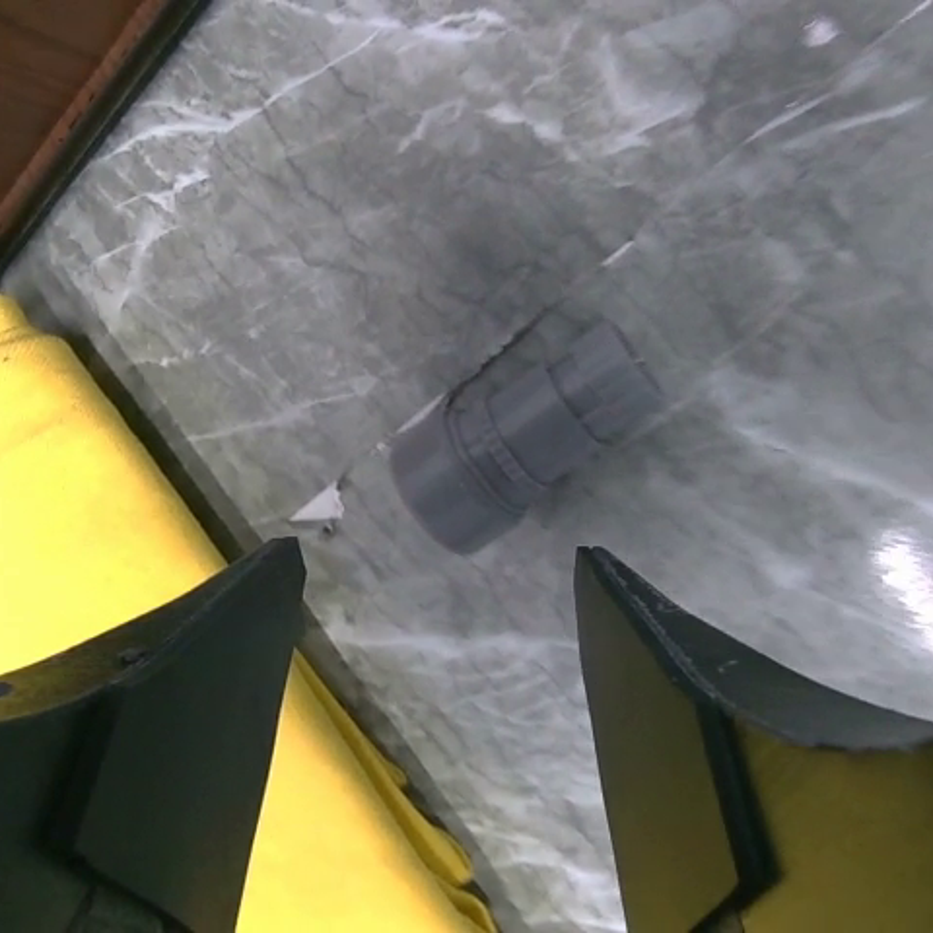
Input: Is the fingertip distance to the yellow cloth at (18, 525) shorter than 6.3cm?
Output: No.
